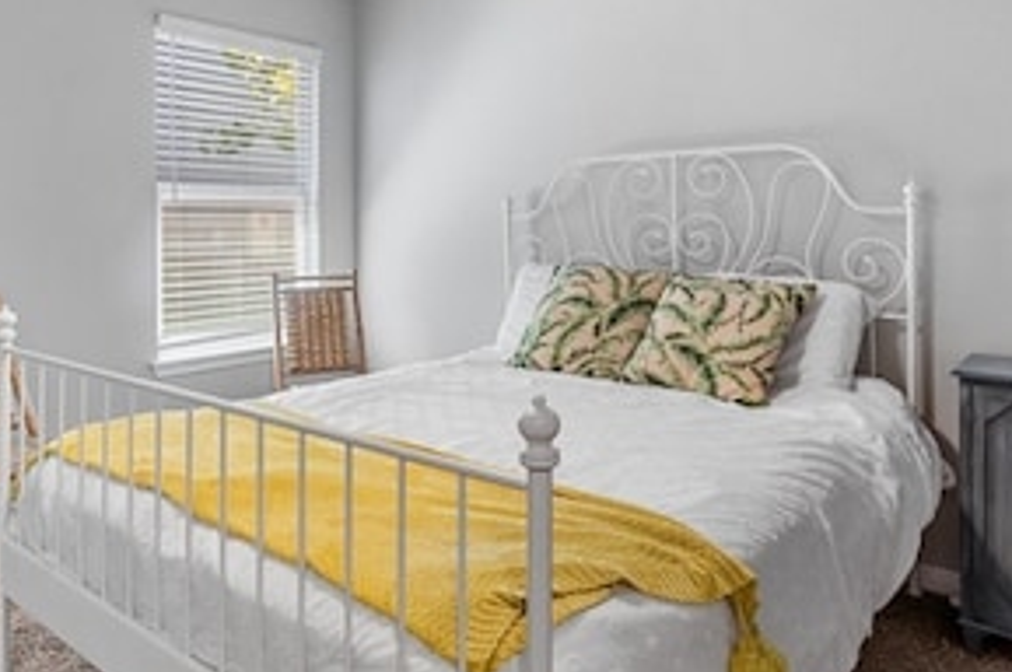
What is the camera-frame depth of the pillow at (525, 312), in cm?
340.4
